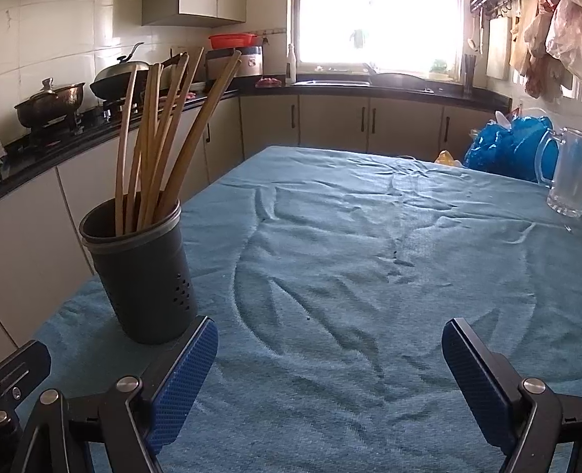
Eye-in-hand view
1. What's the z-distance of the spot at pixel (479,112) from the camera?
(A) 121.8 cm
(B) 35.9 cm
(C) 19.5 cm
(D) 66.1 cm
A
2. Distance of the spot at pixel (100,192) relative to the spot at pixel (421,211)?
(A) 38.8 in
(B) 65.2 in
A
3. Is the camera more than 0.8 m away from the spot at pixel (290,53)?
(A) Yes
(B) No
A
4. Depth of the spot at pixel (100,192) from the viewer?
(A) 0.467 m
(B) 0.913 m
B
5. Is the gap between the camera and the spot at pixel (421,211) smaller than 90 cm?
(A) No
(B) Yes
B
